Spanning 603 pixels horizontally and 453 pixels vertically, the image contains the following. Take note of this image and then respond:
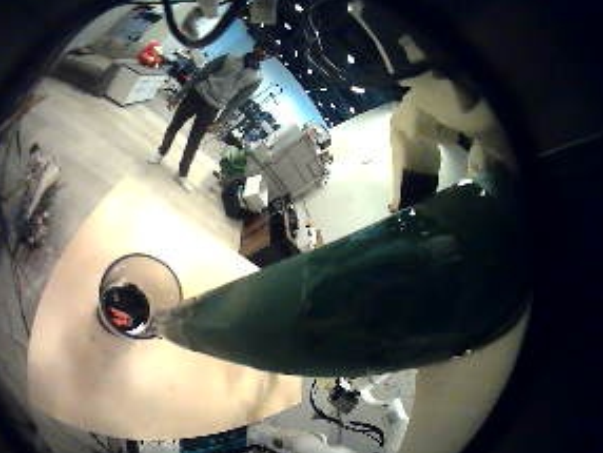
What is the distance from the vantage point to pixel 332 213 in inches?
86.14

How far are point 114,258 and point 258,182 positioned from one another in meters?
1.937

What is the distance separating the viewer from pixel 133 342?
15.8 cm

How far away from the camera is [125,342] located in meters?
0.139

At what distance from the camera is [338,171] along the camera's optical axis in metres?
2.648

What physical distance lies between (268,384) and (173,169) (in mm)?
2211

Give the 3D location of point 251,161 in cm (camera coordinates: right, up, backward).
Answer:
(-62.5, 92.2, -206.8)

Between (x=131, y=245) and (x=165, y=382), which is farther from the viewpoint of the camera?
(x=131, y=245)

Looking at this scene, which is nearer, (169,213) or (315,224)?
(169,213)

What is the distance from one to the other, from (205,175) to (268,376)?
241.6cm

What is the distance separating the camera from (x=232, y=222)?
209.8 centimetres

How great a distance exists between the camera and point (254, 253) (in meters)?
1.752

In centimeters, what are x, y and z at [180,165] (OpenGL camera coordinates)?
(-122.0, 73.5, -134.0)

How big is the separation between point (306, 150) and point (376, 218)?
1.227 meters

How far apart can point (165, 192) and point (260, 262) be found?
1362 millimetres

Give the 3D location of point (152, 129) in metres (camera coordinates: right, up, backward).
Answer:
(-1.774, 1.457, -1.337)

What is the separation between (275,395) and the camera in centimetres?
46.7

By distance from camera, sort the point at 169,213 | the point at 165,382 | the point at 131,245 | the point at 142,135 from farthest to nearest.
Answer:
the point at 142,135 → the point at 169,213 → the point at 131,245 → the point at 165,382

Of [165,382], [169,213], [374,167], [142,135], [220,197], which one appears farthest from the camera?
[374,167]

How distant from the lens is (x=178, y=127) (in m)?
1.132

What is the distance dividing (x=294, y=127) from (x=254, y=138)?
6.102ft

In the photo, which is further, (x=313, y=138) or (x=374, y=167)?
(x=374, y=167)

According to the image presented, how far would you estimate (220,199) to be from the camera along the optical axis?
2.061 meters
